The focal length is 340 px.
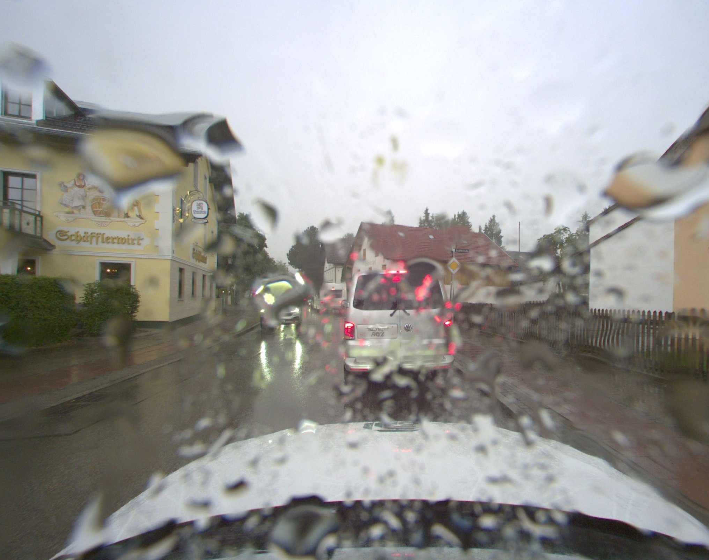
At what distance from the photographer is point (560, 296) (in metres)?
24.7

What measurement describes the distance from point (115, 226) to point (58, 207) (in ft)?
5.70

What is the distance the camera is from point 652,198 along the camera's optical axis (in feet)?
25.7

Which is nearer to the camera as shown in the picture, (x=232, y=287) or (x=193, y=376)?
(x=193, y=376)

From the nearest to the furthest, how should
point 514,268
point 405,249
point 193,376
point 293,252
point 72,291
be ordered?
point 193,376 < point 72,291 < point 514,268 < point 405,249 < point 293,252

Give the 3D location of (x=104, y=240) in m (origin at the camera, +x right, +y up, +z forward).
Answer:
(-9.11, 1.39, 13.52)

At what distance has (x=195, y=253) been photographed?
18361 mm

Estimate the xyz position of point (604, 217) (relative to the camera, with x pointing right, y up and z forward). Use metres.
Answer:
(17.49, 4.29, 22.28)

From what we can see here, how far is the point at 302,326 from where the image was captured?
17.0 meters

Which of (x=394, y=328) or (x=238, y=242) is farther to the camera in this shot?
(x=238, y=242)

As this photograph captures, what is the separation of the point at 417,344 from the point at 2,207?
50.6ft

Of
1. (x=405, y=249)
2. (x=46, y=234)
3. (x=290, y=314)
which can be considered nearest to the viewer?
(x=46, y=234)

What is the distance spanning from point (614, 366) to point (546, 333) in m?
2.29

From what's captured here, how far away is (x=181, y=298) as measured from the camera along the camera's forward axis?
16.0m

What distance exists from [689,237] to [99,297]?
53.5ft

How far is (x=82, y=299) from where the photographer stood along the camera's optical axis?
13276 millimetres

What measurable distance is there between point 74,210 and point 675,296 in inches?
736

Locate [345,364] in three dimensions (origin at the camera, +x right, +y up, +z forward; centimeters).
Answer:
(-13, -137, 551)

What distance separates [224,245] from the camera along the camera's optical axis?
33814mm

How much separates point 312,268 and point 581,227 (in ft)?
197

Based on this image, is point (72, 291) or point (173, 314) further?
point (173, 314)

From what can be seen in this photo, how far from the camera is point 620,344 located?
564 centimetres

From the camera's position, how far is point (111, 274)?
539 inches
